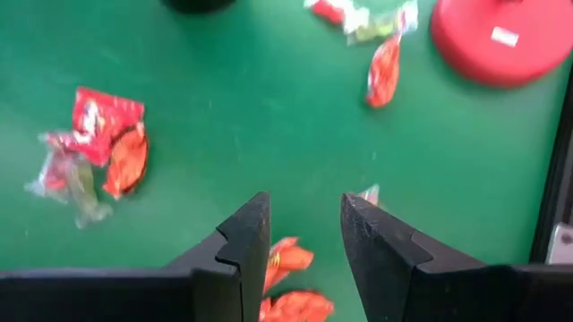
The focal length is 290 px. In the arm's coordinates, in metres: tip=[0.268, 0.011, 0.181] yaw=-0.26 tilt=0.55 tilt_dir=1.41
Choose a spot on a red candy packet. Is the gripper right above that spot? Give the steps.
Red candy packet: pixel (385, 67)
Going straight down, the gripper lands at: (306, 212)
Gap right in the image ≈ 0.084 m
Gap up in the image ≈ 0.151 m
Image right, in the arm's axes = (cos(yaw), sin(yaw)) = (cos(-0.26), sin(-0.26)) = (0.966, -0.257)
Image up, in the arm's axes = (-sin(yaw), cos(yaw)) = (0.257, 0.966)
Move = gap right * image right + gap up * image up = 0.084 * (0.966, -0.257) + 0.151 * (0.257, 0.966) = (0.120, 0.124) m
Goal = tip + move = (0.268, 0.011) + (0.120, 0.124) = (0.388, 0.135) m
Length of the move = sqrt(0.120^2 + 0.124^2) = 0.173 m
Lined up (within 0.02 m)? 0.173 >= 0.02, so no
